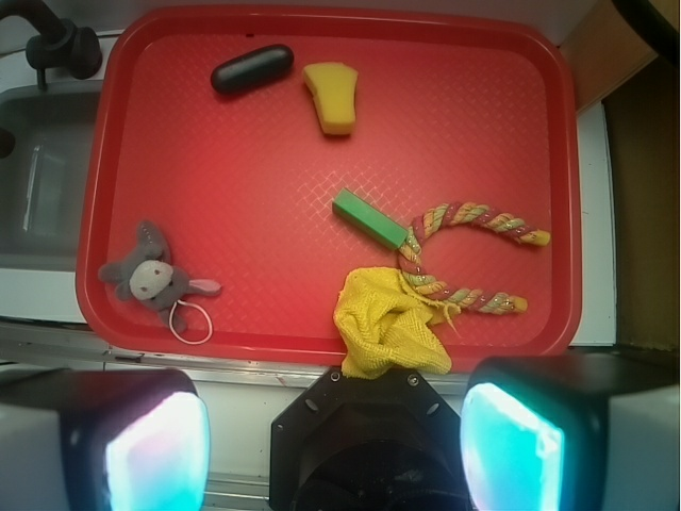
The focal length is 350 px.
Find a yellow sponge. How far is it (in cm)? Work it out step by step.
Pixel: (332, 98)
Edges: (330, 62), (330, 135)
Apparent size = 135 − 62 = 73 px
Actual size ≈ 5.9 cm
Distance = focal length × actual size / apparent size = 350 × 5.9 / 73 = 28.3 cm
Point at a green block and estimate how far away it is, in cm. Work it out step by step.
Pixel: (369, 220)
Edges: (335, 197), (404, 243)
Apparent size = √((404 − 335)² + (243 − 197)²) = 83 px
Actual size ≈ 6.3 cm
Distance = focal length × actual size / apparent size = 350 × 6.3 / 83 = 26.6 cm
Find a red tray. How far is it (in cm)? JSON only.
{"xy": [267, 181], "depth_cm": 30.5}
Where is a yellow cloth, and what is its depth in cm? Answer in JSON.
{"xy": [388, 325], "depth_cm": 25.3}
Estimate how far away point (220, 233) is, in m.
0.303
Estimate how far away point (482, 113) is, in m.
0.299
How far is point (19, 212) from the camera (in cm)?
31.9
